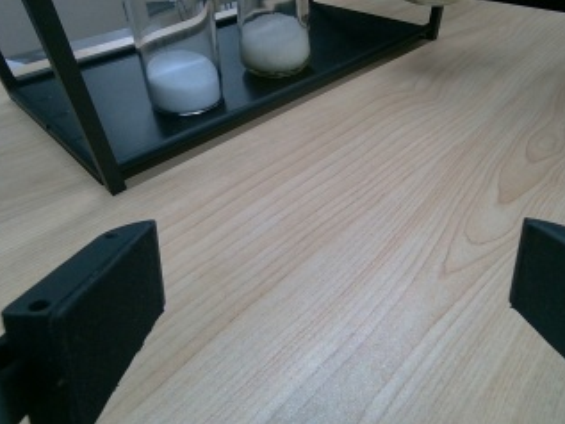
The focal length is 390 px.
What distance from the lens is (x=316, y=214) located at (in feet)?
0.723

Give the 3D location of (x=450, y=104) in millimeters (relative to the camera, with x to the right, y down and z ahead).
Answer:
(141, -91, 321)

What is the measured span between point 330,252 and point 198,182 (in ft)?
0.329

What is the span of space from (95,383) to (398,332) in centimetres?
12.4

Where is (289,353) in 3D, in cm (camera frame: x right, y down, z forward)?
(0.3, 5.7, 15.7)

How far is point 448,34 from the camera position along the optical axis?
0.463m

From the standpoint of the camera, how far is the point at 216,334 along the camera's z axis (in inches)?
6.49

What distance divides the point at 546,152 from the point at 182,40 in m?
0.260

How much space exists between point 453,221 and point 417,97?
6.38 inches

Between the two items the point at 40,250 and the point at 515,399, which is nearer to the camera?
the point at 515,399

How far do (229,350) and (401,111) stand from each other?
0.239 metres

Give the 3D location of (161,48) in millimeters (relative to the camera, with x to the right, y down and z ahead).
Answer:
(-81, -109, 261)

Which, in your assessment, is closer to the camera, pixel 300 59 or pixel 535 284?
pixel 535 284

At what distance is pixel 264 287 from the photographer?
0.182 meters

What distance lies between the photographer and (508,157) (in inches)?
10.11

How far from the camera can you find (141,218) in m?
0.223

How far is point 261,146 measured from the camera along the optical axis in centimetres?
27.8

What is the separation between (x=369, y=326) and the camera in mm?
164

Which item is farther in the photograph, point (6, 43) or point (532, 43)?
point (6, 43)

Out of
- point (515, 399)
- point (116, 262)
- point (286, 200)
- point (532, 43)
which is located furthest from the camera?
point (532, 43)

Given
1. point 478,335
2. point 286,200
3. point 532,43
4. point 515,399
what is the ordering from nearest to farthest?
point 515,399, point 478,335, point 286,200, point 532,43

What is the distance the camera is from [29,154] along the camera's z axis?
0.282 m

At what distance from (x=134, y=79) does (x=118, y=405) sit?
29.3 cm
